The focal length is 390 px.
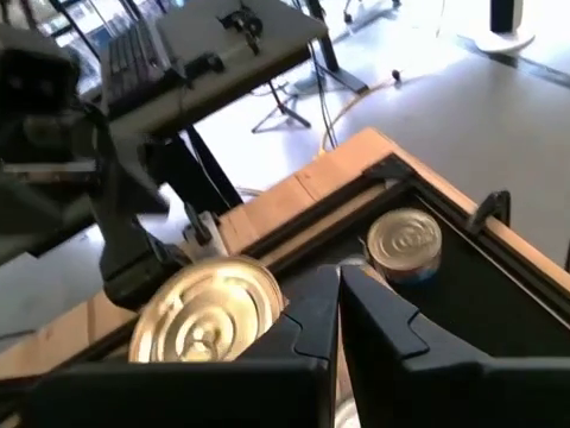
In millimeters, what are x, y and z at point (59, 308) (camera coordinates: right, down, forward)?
(-1125, 474, 1974)

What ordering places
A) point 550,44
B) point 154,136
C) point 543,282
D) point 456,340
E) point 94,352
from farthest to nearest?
point 550,44 → point 154,136 → point 94,352 → point 543,282 → point 456,340

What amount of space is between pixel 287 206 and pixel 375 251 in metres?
0.210

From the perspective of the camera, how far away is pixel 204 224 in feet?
2.138

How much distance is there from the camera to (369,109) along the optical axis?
2.182 m

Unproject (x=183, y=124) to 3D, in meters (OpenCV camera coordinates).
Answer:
(-0.187, -0.166, 0.723)

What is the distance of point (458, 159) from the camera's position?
66.50 inches

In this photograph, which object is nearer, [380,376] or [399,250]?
[380,376]

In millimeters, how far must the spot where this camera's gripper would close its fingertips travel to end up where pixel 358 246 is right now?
429

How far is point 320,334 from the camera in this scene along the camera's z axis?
2.58 inches

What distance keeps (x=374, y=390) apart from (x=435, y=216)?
0.480 metres

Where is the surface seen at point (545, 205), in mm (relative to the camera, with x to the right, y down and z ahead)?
(976, -33, 1386)

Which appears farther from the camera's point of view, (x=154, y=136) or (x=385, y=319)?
(x=154, y=136)

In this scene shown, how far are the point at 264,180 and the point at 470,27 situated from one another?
1622mm

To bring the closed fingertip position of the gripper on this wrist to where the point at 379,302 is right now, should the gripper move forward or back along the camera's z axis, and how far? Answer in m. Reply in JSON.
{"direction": "back", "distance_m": 0.031}

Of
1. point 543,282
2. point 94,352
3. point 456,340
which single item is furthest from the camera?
point 94,352

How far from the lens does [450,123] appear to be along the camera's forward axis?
1866 mm

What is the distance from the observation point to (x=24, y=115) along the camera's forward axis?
25.6 cm

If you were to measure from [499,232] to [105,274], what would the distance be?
46.6 centimetres

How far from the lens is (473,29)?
7.602 ft

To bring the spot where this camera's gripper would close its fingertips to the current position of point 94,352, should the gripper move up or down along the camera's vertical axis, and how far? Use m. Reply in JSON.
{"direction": "down", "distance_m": 0.182}

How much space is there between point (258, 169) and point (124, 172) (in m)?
1.931

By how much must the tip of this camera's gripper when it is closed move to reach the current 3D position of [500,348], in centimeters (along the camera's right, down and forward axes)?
(20.6, 12.1, 27.6)

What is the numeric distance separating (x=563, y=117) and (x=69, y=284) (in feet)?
8.327

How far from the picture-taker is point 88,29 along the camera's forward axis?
2619 mm

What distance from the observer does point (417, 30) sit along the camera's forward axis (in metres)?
2.560

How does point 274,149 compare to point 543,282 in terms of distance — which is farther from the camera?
point 274,149
